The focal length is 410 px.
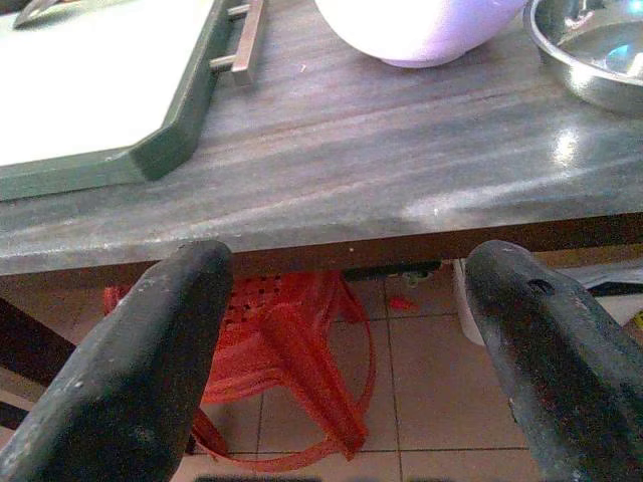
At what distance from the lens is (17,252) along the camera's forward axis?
21.2cm

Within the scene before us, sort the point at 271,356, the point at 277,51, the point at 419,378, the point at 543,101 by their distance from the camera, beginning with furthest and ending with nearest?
1. the point at 419,378
2. the point at 271,356
3. the point at 277,51
4. the point at 543,101

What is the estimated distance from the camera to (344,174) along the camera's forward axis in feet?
0.656

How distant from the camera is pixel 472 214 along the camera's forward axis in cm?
17.5

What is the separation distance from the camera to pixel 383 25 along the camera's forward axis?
20.7 centimetres

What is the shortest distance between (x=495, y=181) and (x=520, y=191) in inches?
0.45

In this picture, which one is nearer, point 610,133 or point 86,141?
point 610,133

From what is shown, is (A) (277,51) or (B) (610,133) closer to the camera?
(B) (610,133)

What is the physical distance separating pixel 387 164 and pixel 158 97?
0.478ft

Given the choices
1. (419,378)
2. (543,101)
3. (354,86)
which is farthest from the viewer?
(419,378)

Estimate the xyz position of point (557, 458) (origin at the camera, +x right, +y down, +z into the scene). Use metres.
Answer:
(0.038, 0.036, 0.065)

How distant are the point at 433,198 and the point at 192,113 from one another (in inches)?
6.03

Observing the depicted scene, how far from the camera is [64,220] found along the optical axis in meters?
0.219

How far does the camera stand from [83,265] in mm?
211

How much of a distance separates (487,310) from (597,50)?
8.17 inches

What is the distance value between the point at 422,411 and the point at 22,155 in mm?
781

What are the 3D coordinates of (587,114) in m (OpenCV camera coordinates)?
(0.129, -0.060, 0.194)

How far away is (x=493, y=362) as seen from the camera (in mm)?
86

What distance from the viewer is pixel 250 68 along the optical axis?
26.3 cm

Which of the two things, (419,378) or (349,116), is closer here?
(349,116)

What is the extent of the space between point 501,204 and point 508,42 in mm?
130

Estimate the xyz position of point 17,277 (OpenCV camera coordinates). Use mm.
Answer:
(-168, 21, 222)

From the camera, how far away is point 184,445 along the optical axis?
71 mm
